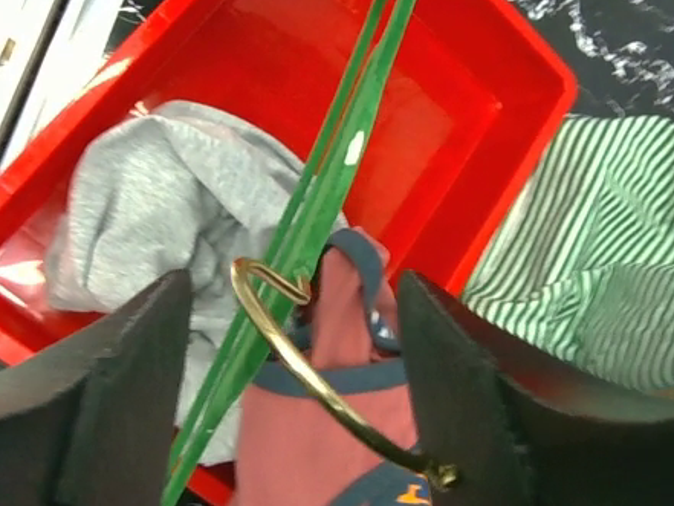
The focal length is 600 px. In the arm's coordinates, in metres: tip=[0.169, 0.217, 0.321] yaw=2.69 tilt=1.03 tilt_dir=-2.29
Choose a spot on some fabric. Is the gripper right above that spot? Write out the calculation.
Fabric: pixel (318, 502)
Spot straight below the gripper: (129, 275)
Offset right in the picture ~ 0.098 m
Offset up in the picture ~ -0.137 m
Picture right, in the arm's axes = (cos(yaw), sin(yaw)) = (cos(2.69), sin(2.69)) = (-0.900, 0.436)
Picture up, in the arm's axes = (-sin(yaw), cos(yaw)) = (-0.436, -0.900)
Move = offset right * picture right + offset up * picture up = 0.098 * (-0.900, 0.436) + (-0.137) * (-0.436, -0.900) = (-0.028, 0.166) m
New position = tip + move = (0.169, 0.217) + (-0.028, 0.166) = (0.141, 0.383) m
Length of the move = sqrt((-0.028)**2 + 0.166**2) = 0.168 m
Lined up (within 0.02 m)? 0.168 >= 0.02, so no
